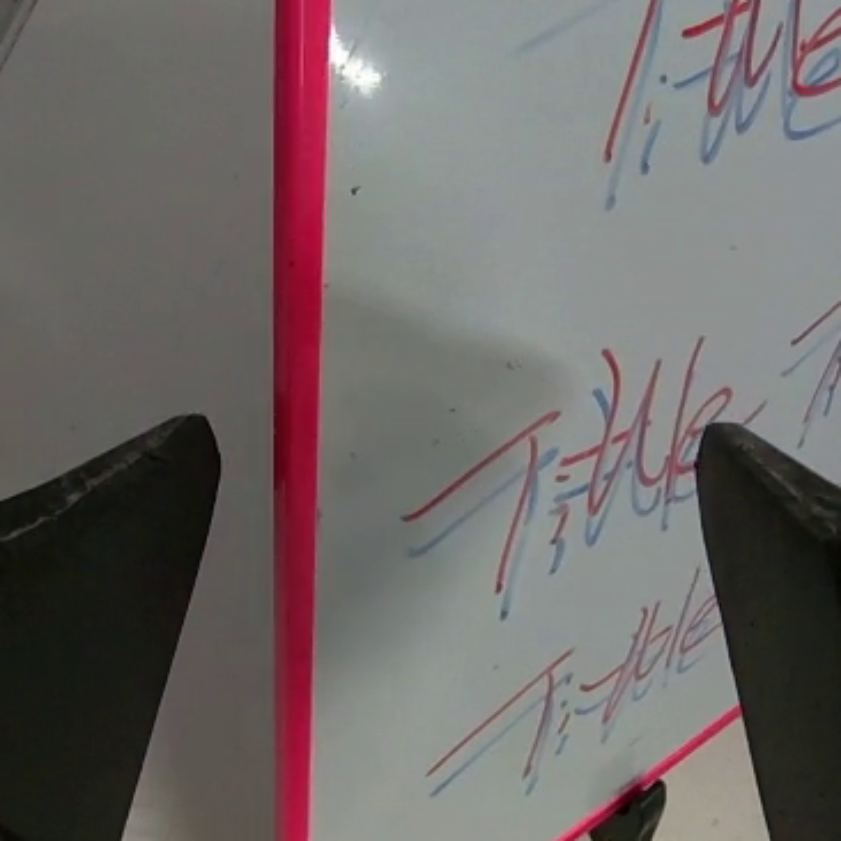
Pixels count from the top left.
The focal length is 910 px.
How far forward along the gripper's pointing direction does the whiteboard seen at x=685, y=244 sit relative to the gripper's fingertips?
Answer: About 4.8 cm along the axis.
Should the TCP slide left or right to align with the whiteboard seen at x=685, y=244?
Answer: Right, as far as I can tell.
